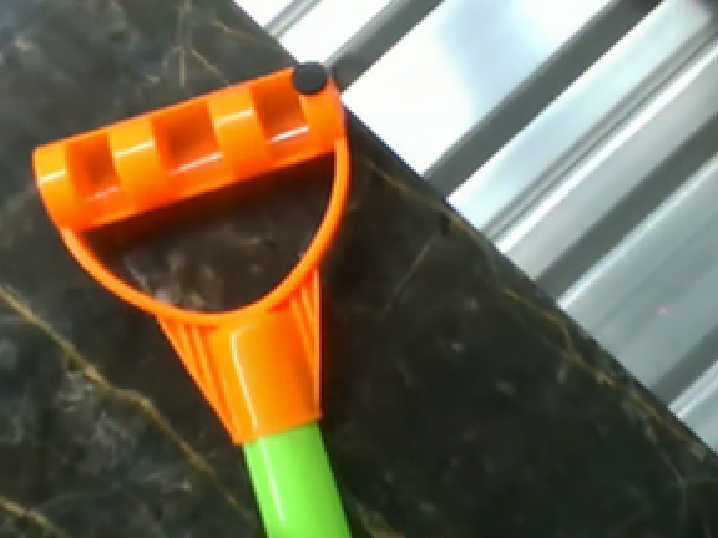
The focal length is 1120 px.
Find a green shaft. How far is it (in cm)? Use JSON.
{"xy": [287, 464], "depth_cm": 26.7}
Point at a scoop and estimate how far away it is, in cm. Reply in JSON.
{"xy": [268, 125], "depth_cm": 28.4}
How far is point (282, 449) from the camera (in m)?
0.268
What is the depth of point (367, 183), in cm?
29.6
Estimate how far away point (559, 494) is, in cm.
28.6
